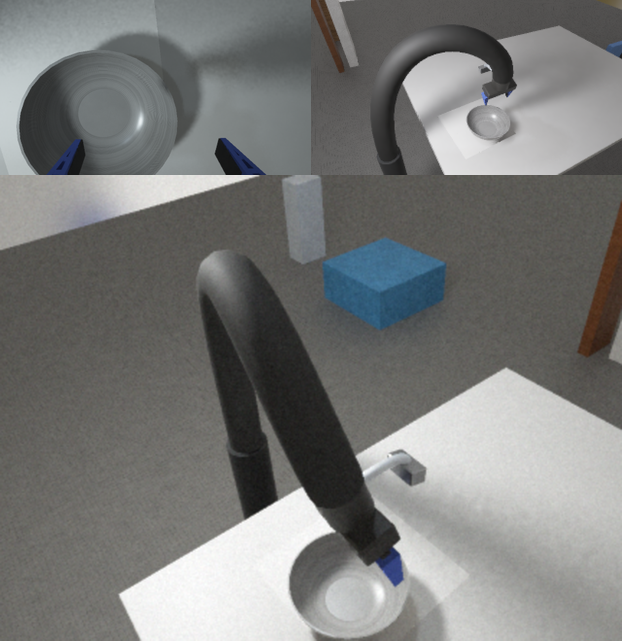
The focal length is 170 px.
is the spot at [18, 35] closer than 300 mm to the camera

yes

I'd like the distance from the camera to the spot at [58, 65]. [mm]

177 mm

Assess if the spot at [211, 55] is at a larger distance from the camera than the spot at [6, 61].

yes

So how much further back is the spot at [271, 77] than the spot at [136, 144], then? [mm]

57 mm

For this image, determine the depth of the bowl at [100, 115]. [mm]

251 mm

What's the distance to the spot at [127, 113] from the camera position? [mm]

261 mm

